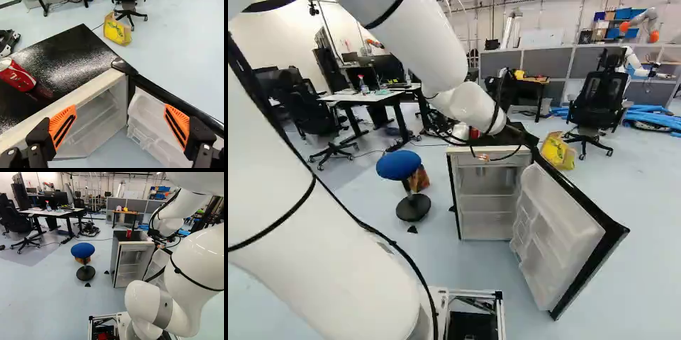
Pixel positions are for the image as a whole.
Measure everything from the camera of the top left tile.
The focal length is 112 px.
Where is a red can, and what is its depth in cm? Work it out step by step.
Position in the image: (14, 75)
Opposite edges: (7, 83), (21, 67)
Apparent size = sqrt((21 - 7)^2 + (83 - 67)^2) = 21 px
True size: about 5.9 cm
Distance = focal length * true size / apparent size = 112 * 5.9 / 21 = 31.5 cm
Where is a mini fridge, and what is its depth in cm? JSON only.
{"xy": [91, 89], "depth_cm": 34.8}
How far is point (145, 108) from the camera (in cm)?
40.5
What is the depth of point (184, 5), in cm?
219.3
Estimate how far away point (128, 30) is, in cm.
150.0
